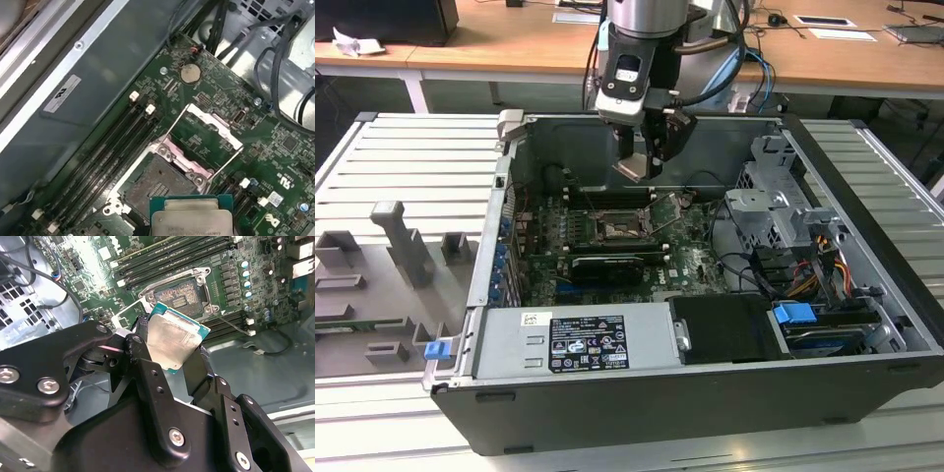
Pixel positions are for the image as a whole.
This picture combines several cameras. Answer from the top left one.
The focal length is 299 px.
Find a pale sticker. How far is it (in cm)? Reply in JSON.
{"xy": [61, 94], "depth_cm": 19.5}
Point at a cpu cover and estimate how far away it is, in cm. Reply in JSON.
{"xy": [211, 136], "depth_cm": 30.2}
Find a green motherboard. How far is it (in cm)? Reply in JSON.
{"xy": [298, 165], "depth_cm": 29.8}
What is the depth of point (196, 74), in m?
0.300
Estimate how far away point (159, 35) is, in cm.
28.2
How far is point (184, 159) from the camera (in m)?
0.290
